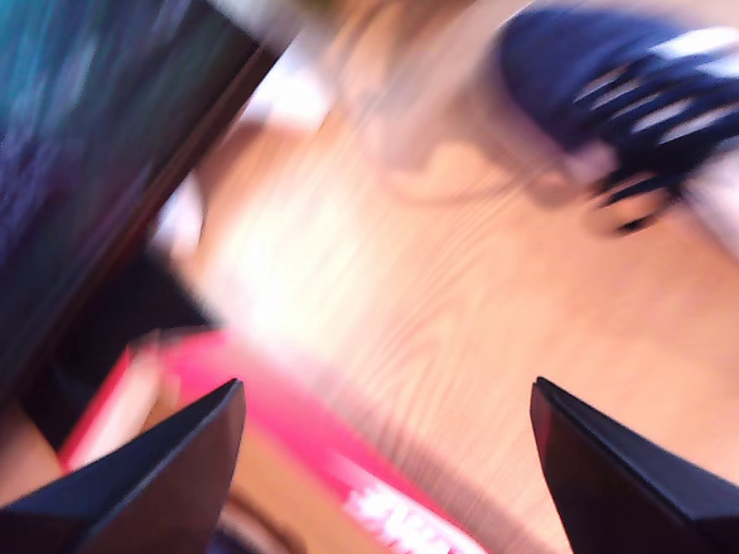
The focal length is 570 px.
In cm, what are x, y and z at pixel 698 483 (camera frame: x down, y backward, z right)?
(3.1, -8.5, 4.9)

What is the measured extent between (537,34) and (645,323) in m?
0.187

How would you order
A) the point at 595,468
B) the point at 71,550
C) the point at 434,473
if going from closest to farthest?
the point at 71,550 → the point at 595,468 → the point at 434,473

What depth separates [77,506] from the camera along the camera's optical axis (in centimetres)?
8.0

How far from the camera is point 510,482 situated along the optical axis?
366mm

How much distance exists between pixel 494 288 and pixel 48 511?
1.056 ft

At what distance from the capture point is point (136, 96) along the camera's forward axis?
0.273 m

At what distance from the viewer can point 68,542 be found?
0.232 feet

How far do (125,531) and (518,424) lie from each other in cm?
31.6

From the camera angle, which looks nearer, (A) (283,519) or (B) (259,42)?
(B) (259,42)

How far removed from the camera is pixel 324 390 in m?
0.413

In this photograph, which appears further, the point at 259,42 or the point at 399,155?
the point at 399,155

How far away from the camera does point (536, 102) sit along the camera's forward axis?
35.3 cm

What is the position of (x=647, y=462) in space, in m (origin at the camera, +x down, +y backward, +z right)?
(0.030, -0.091, 0.044)

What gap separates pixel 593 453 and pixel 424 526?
0.266 meters

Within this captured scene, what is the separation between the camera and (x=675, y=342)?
1.101ft

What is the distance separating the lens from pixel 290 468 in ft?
1.372

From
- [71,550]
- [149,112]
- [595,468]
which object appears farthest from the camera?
[149,112]

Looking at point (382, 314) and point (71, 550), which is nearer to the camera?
point (71, 550)

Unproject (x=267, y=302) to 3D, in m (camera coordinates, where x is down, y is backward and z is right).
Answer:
(0.019, -0.433, -0.076)

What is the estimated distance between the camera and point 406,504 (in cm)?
34.8

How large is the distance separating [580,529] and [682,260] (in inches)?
10.84

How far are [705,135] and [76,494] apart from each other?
0.337 m
